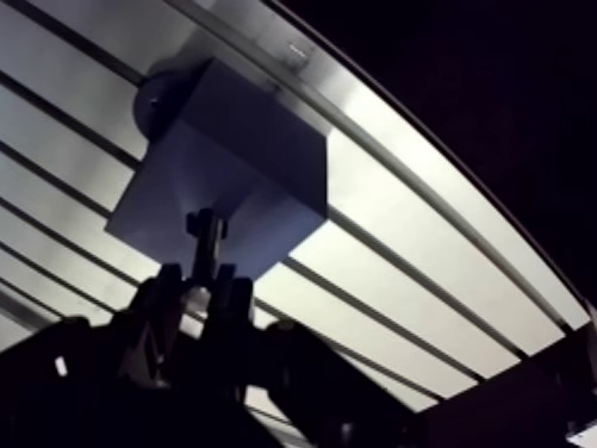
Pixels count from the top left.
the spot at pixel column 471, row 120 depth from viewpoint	105.0 centimeters
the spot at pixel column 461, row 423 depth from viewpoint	222.6 centimeters
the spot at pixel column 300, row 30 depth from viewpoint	20.9 centimeters
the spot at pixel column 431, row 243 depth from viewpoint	28.9 centimeters
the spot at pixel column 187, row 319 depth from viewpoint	35.8 centimeters
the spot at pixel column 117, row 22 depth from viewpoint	20.3 centimeters
